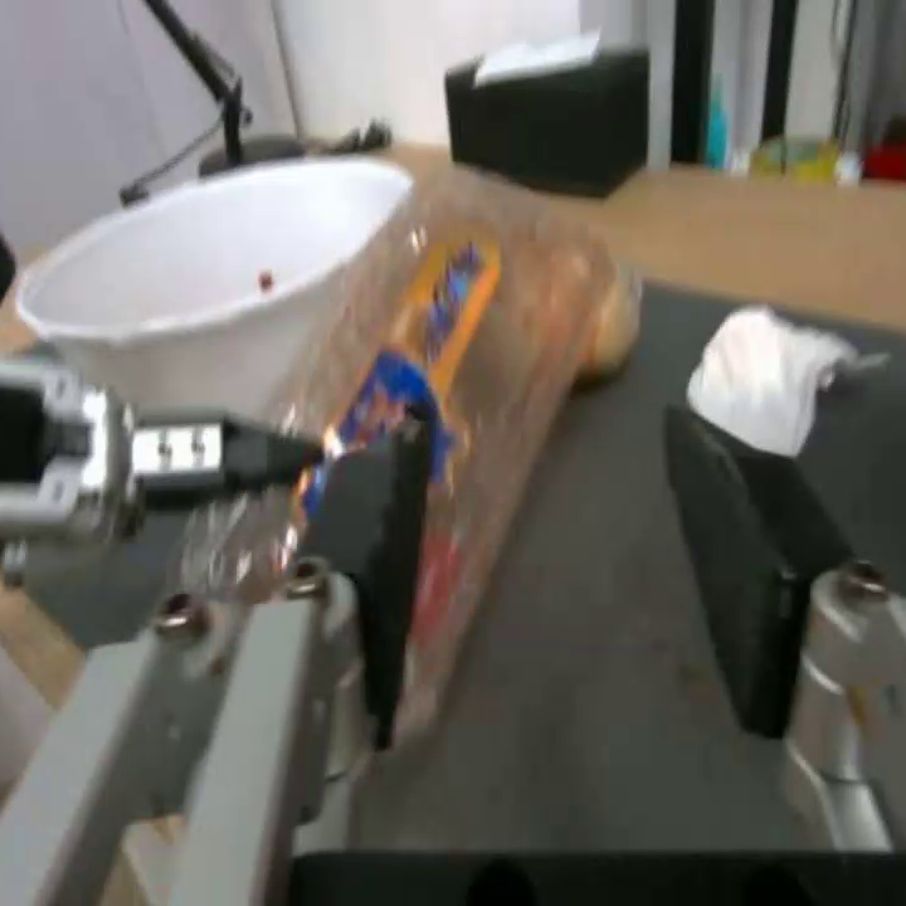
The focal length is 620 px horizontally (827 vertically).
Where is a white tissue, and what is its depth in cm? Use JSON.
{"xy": [519, 61], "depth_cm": 65.1}
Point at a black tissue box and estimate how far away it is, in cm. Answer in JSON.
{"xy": [560, 130], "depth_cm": 62.9}
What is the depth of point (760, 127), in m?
1.259
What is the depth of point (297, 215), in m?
0.477
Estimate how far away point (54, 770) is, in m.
0.060
